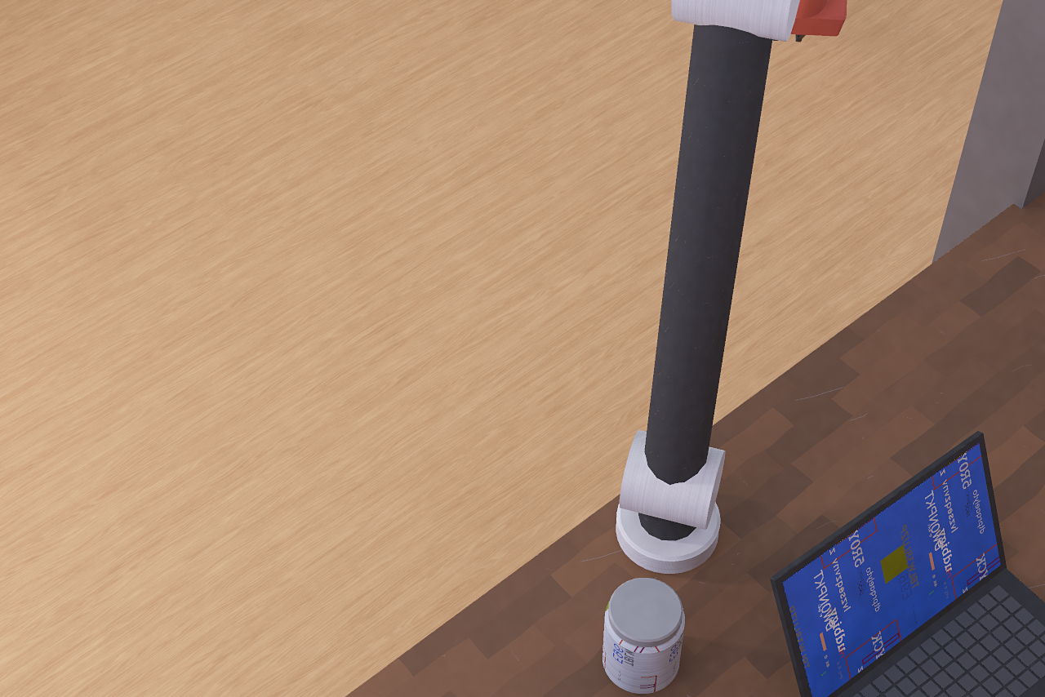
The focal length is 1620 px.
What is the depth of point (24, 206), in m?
3.332
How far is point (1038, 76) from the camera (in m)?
2.134
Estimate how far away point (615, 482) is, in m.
2.874
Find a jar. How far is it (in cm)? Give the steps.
Location: (642, 636)
Edges: (604, 633), (682, 638)
Size in pixels = sqrt((682 - 604)**2 + (638 - 633)**2) = 78 px
Real size ~ 8.3 cm
Depth = focal length * real size / size in pixels = 1620 * 8.3 / 78 = 172.4 cm
